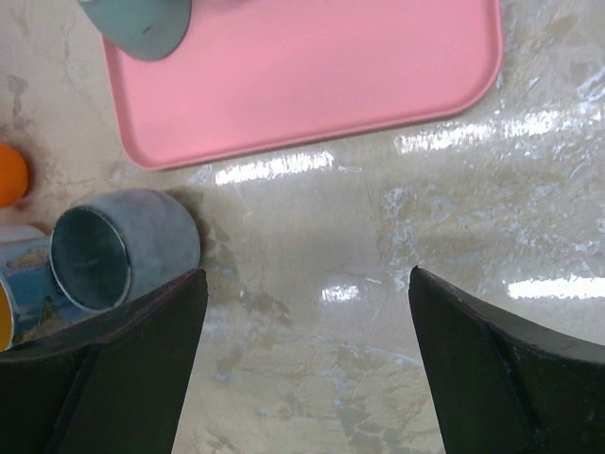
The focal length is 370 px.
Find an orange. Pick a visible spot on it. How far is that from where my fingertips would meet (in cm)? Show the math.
Where the fingertips would meet: at (306, 277), depth ~ 14.9 cm
Orange: at (13, 167), depth ~ 36.9 cm
Ahead = object depth - fingertip depth = 36.9 - 14.9 = 22.0 cm
Right of the fingertips ~ -29.6 cm
Down from the fingertips ~ -8.3 cm
Total distance = sqrt(ahead**2 + right**2 + down**2) = sqrt(22.0**2 + (-29.6)**2 + (-8.3)**2) = 37.8 cm
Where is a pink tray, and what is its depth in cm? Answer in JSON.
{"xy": [263, 75], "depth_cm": 28.3}
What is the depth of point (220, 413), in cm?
35.7
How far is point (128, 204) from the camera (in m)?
0.268
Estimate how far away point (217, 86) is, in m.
0.299
